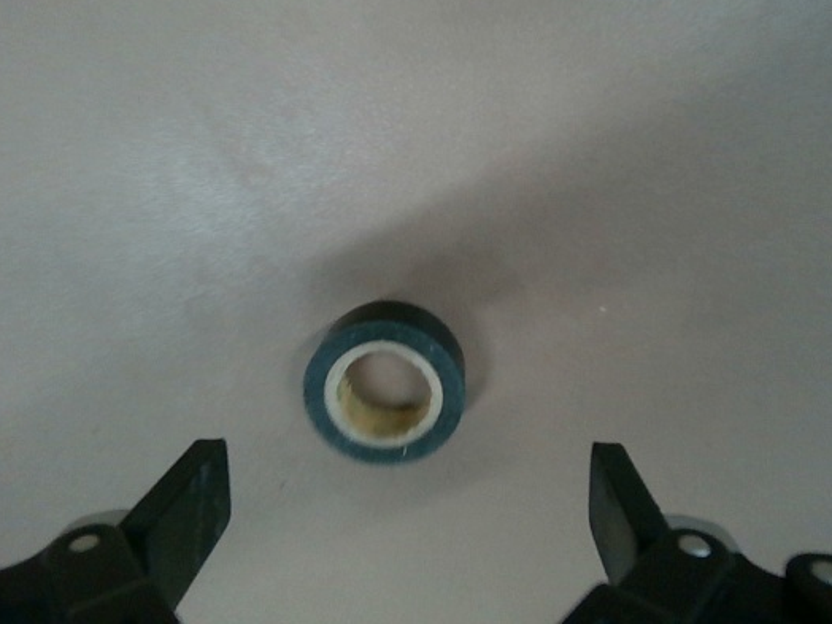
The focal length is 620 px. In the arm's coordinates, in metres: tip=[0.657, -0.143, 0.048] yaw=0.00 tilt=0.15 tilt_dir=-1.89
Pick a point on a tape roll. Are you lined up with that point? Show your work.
Tape roll: at (386, 381)
Spot straight below the gripper: (420, 420)
Offset right in the picture ~ -0.013 m
Offset up in the picture ~ 0.006 m
Picture right, in the arm's axes = (cos(yaw), sin(yaw)) = (cos(0.00), sin(0.00)) = (1.000, 0.000)
Picture up, in the arm's axes = (-sin(yaw), cos(yaw)) = (0.000, 1.000)
Move = offset right * picture right + offset up * picture up = -0.013 * (1.000, 0.000) + 0.006 * (0.000, 1.000) = (-0.013, 0.006) m
Target = tip + move = (0.657, -0.143) + (-0.013, 0.006) = (0.644, -0.137) m
Distance to move = sqrt((-0.013)**2 + 0.006**2) = 0.014 m
Lined up (within 0.02 m)? 0.014 < 0.02, so yes
